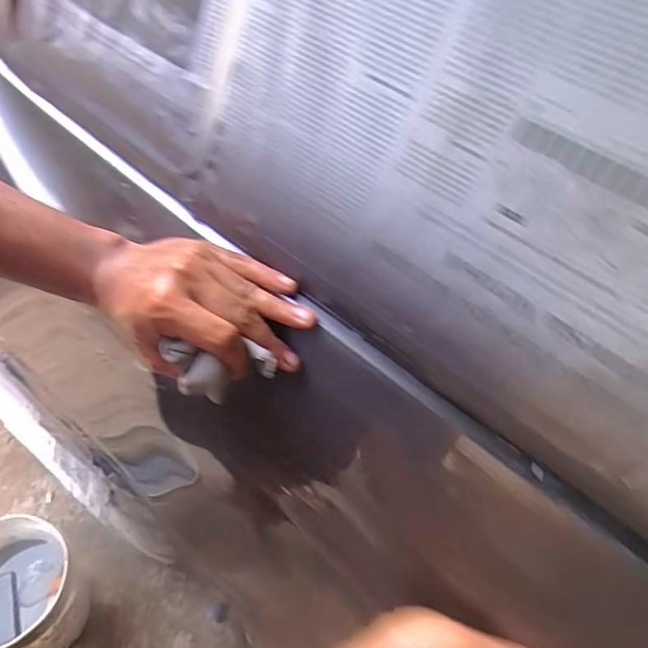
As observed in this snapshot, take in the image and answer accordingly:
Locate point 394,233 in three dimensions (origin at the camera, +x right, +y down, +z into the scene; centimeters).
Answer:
(4.2, -5.5, 31.4)

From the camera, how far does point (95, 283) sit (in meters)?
0.373

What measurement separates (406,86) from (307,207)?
95mm

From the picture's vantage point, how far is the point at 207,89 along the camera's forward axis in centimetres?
36.2

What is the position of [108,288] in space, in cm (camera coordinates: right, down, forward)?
(-15.9, -2.7, 36.8)

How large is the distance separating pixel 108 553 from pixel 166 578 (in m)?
0.156

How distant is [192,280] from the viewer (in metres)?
0.338

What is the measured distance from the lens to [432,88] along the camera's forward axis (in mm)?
278

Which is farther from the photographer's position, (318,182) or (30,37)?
(30,37)

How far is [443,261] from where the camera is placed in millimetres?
303

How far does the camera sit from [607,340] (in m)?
0.268

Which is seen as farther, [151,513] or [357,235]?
[151,513]

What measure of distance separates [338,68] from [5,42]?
39.3 cm

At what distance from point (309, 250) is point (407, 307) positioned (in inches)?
3.13

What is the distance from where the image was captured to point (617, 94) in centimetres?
23.9

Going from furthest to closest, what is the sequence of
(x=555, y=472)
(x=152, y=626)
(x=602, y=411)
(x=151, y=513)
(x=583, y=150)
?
(x=152, y=626)
(x=151, y=513)
(x=555, y=472)
(x=602, y=411)
(x=583, y=150)

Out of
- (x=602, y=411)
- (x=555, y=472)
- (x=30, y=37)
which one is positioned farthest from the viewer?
(x=30, y=37)

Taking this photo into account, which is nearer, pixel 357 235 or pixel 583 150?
pixel 583 150

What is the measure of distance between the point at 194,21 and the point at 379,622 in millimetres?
434

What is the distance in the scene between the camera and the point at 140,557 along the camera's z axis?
1198mm

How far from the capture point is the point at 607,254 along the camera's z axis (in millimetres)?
259

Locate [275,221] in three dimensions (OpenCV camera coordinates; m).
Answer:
(-0.035, -0.073, 0.362)

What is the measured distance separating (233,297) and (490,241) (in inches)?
6.57
